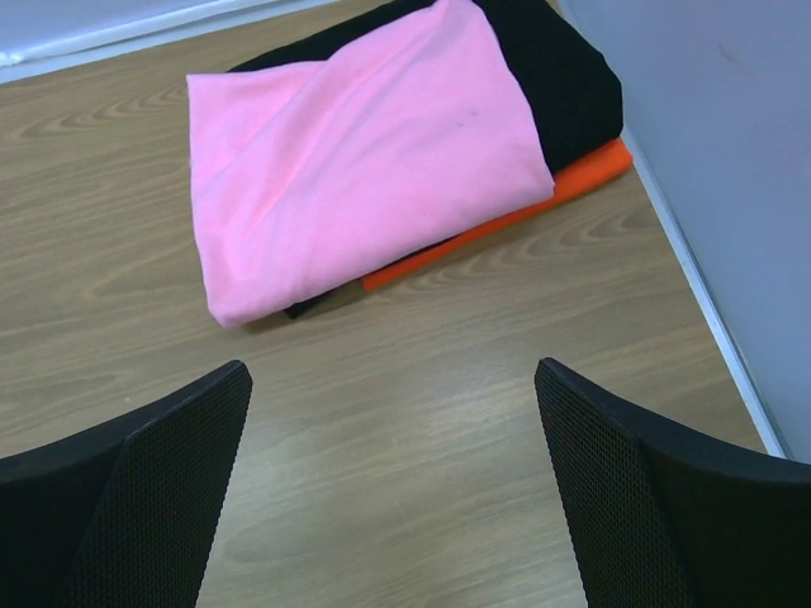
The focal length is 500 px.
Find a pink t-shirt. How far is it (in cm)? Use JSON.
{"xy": [368, 177], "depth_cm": 33.4}
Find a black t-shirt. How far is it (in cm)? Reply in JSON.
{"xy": [564, 76], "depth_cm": 37.5}
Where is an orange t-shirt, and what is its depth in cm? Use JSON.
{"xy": [577, 188], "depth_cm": 38.1}
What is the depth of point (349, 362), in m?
0.362
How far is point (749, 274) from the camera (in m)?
0.346
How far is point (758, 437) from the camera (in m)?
0.335
